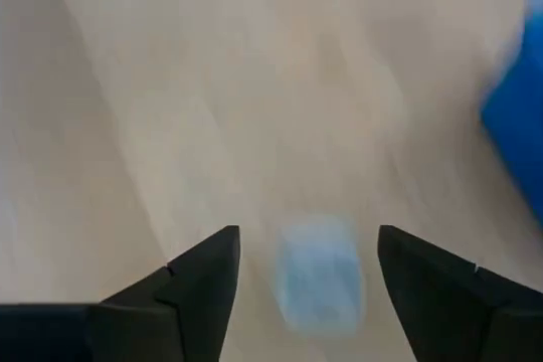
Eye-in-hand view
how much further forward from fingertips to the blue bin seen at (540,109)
The blue bin seen at (540,109) is 2.4 cm ahead.

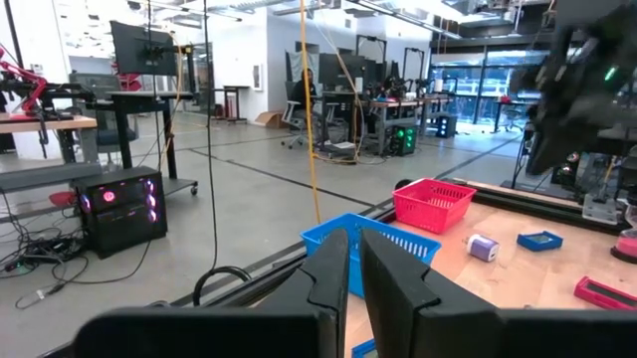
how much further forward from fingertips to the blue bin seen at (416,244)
The blue bin seen at (416,244) is 28.8 cm ahead.

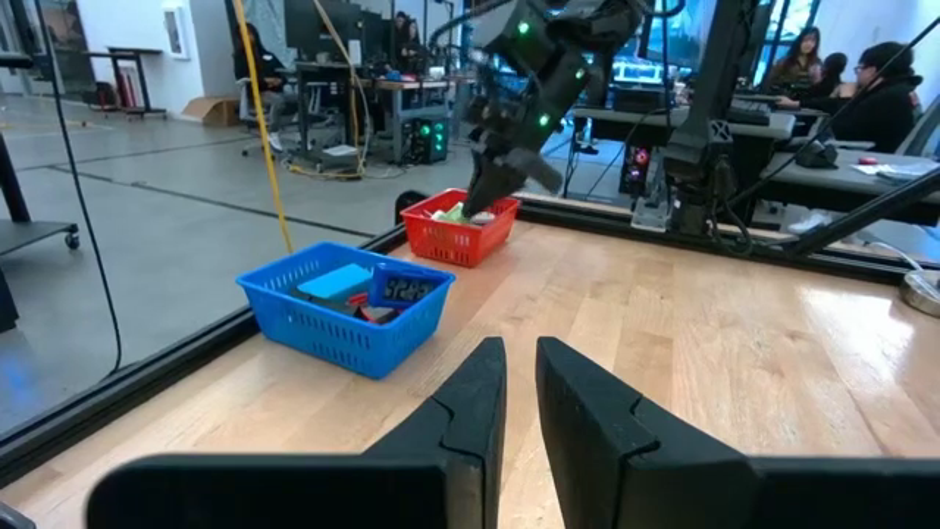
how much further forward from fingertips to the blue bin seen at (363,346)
The blue bin seen at (363,346) is 21.7 cm ahead.

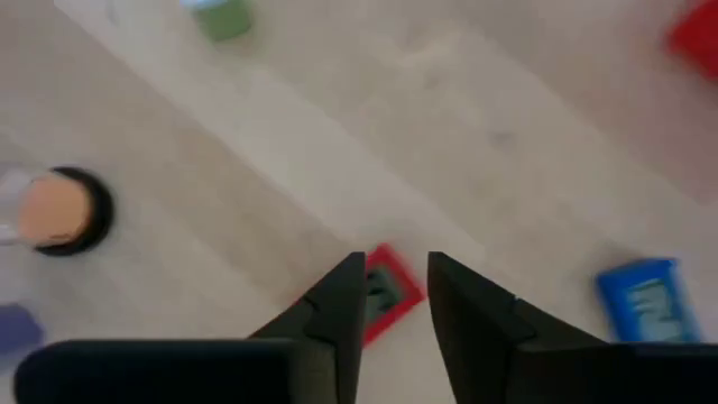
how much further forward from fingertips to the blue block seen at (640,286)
The blue block seen at (640,286) is 6.2 cm ahead.

